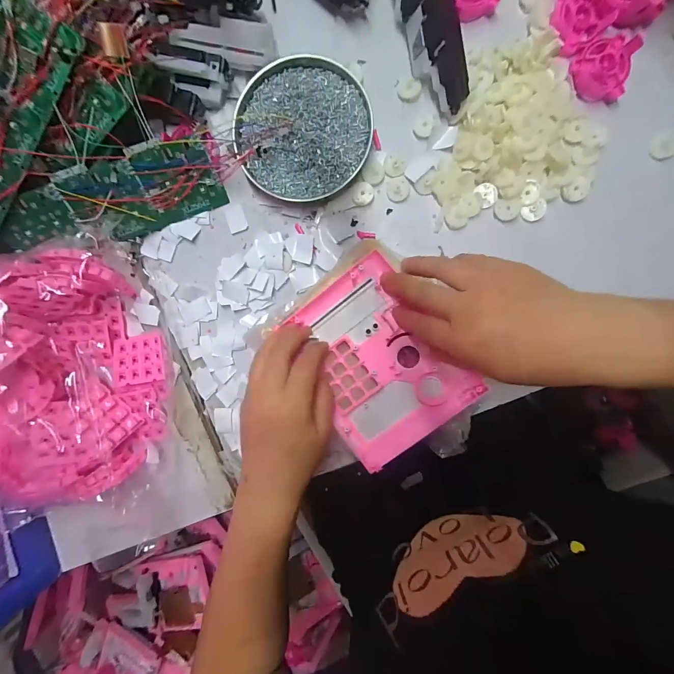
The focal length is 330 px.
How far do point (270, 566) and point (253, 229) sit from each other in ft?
1.04

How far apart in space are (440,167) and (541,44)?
13.4cm

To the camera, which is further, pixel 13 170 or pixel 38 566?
pixel 38 566

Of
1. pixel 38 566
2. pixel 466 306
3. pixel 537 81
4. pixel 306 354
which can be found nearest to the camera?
pixel 466 306

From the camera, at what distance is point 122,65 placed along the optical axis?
0.914ft

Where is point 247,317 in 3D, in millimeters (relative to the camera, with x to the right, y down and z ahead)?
(-98, -21, 364)

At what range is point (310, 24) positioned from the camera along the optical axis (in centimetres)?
34.1

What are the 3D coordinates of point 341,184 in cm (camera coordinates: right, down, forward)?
(0.5, -15.4, 33.3)

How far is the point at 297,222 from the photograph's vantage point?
354mm

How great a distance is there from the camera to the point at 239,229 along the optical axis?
36.0 cm

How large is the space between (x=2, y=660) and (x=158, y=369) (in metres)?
1.00

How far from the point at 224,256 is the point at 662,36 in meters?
0.48

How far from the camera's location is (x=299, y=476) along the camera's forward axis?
0.27 metres

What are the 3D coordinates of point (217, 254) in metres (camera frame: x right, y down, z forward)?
(-0.131, -0.090, 0.361)

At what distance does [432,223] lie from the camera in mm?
343

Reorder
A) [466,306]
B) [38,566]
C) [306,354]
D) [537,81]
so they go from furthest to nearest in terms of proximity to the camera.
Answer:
[38,566] > [537,81] > [306,354] > [466,306]

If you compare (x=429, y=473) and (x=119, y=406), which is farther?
(x=429, y=473)

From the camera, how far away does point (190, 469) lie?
1.194 feet

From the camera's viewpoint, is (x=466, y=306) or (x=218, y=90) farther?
(x=218, y=90)

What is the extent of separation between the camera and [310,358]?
0.935ft

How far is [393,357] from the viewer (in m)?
0.31

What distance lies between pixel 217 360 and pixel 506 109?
391 millimetres

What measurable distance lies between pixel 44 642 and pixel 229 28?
4.202 ft
